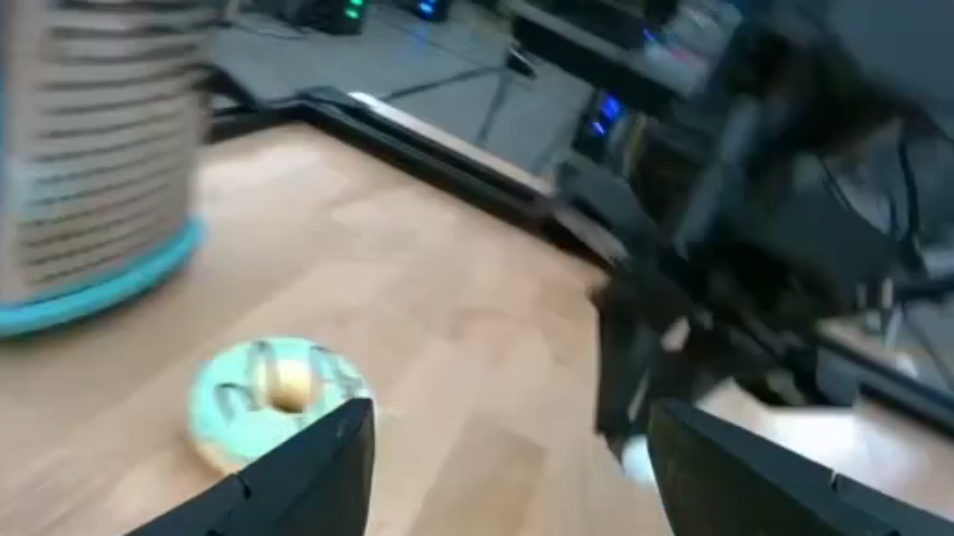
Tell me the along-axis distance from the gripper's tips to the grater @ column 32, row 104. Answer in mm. Still 132 millimetres.
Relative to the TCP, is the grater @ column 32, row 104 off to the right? Nope.
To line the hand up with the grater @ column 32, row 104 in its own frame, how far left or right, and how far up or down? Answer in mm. Go 164 millimetres to the left and 53 millimetres up.
